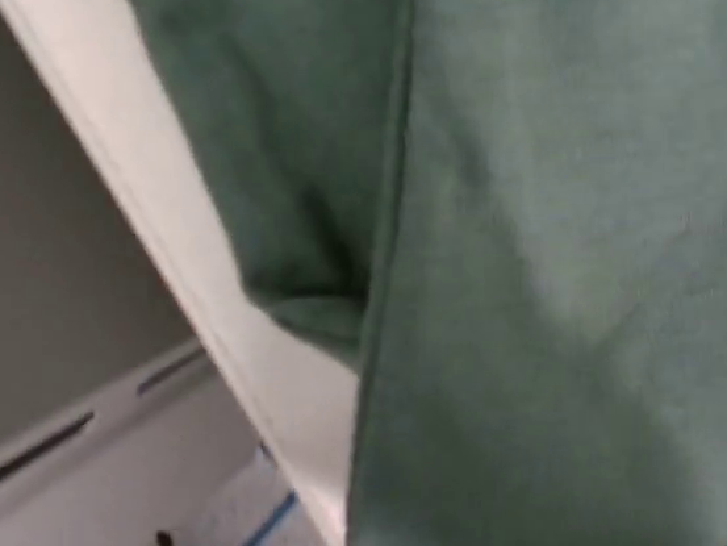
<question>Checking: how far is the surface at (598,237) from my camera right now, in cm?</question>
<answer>Estimated at 15.1 cm.</answer>
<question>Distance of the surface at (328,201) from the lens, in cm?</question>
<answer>That's 15.2 cm.</answer>
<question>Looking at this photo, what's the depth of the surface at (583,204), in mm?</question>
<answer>Depth: 150 mm.</answer>
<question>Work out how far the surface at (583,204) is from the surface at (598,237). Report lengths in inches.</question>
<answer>About 0.2 in.</answer>
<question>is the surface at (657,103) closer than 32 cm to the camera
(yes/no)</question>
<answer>Yes.</answer>
